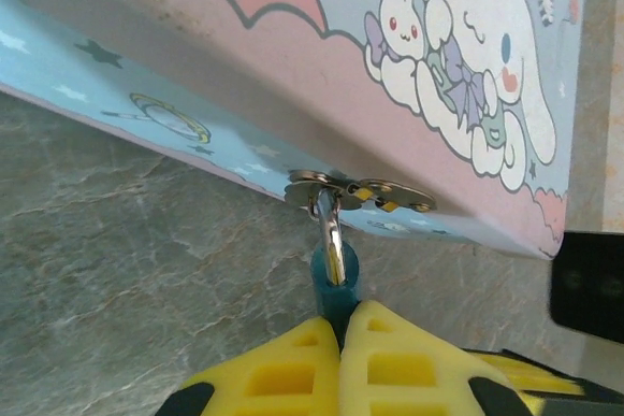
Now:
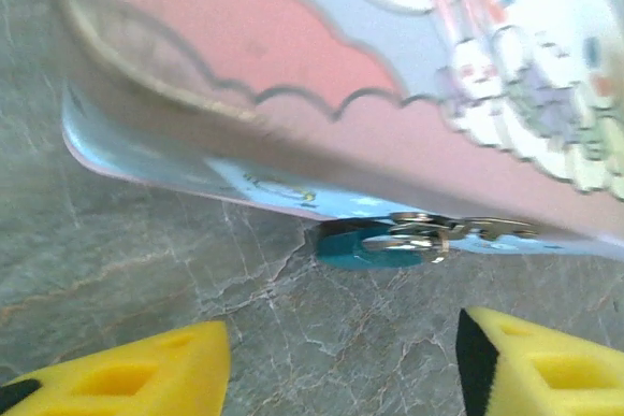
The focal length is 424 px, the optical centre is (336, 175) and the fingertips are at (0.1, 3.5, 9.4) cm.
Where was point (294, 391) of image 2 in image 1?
[155, 287]
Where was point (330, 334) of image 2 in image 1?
[200, 238]
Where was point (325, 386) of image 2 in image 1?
[189, 286]
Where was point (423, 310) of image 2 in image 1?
[298, 228]
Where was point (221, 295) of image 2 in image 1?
[83, 182]
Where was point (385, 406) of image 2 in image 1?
[247, 311]
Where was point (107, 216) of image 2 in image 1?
out of view
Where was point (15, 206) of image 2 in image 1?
out of view
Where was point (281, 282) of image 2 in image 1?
[153, 179]
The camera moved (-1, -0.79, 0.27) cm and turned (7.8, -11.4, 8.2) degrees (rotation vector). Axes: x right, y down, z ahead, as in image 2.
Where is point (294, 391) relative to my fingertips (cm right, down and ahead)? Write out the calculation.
Same point in image 1: (155, 287)
Lens distortion: small
Corrected for the turn = (155, 287) rotated by (-7.8, 11.4, -8.2) degrees = (263, 362)
Disparity in x = 263 − 294 = -31 px
Pixels from centre = 263 − 336 = -73 px
Depth = (focal length × move right − pixels from centre × move ahead) / disparity = (424 × (-1) − (-73) × 0.27) / (-31) = (-424 − (-19.71)) / (-31) = -404.29 / (-31) = 13.0 cm
Right of the camera = (x − centre x) × depth / focal length = (294 − 336) × 13.0 / 424 = -1.3 cm
Down from the camera = (y − centre y) × depth / focal length = (391 − 175) × 13.0 / 424 = 6.6 cm
From the fingertips = (right, down, depth) − fingertips = (-1.3, 6.6, 13.0) − (0.1, 3.5, 9.4) = (-1.4, 3.1, 3.6) cm
Would closing now pinch that exact spot? no
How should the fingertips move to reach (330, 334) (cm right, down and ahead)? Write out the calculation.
Same point in image 1: (200, 238)
Lens distortion: small
Corrected for the turn = (200, 238) rotated by (-7.8, 11.4, -8.2) degrees = (300, 308)
Disparity in x = 300 − 330 = -30 px
Pixels from centre = 300 − 336 = -36 px
Depth = (focal length × move right − pixels from centre × move ahead) / disparity = (424 × (-1) − (-36) × 0.27) / (-30) = (-424 − (-9.72)) / (-30) = -414.28 / (-30) = 13.8 cm
Right of the camera = (x − centre x) × depth / focal length = (330 − 336) × 13.8 / 424 = -0.2 cm
Down from the camera = (y − centre y) × depth / focal length = (334 − 175) × 13.8 / 424 = 5.2 cm
From the fingertips = (right, down, depth) − fingertips = (-0.2, 5.2, 13.8) − (0.1, 3.5, 9.4) = (-0.3, 1.7, 4.4) cm
Would closing now pinch that exact spot? no
